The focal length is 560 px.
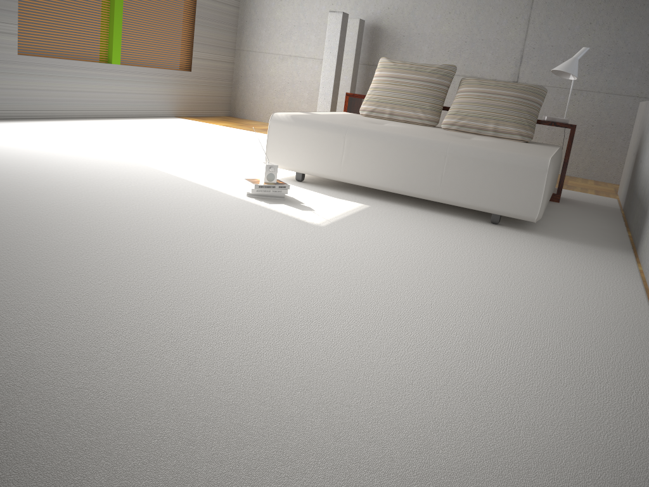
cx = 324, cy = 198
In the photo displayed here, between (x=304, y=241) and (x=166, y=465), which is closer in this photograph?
(x=166, y=465)

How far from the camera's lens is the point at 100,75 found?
6.76 m

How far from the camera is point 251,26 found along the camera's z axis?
352 inches

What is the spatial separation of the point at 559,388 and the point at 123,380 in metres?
1.31

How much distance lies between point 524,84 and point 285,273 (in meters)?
3.58

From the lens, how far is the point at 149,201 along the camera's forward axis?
131 inches

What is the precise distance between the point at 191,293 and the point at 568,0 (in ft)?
21.9

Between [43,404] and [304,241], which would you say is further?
[304,241]

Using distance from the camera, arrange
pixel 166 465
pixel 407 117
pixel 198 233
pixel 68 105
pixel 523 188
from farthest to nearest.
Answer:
pixel 68 105 > pixel 407 117 > pixel 523 188 > pixel 198 233 > pixel 166 465

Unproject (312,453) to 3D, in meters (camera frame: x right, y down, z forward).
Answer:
(-0.03, 0.59, 1.30)

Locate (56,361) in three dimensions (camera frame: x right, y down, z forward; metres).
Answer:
(-0.74, 0.45, 1.54)

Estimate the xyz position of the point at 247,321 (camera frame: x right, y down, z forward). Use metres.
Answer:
(-0.27, 0.42, 1.94)

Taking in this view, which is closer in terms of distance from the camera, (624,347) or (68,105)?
(624,347)

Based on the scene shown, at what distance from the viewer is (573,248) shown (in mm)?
3525

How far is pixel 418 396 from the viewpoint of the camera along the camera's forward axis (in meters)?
1.61

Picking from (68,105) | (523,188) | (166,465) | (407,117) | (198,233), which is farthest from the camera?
(68,105)

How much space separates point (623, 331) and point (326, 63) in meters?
5.81

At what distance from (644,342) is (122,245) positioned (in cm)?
222

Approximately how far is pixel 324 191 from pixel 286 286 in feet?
6.61

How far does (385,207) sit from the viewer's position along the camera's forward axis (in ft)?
13.2

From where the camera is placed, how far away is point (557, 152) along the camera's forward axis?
4.34 metres

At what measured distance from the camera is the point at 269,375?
1.62 m

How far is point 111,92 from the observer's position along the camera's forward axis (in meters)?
6.97
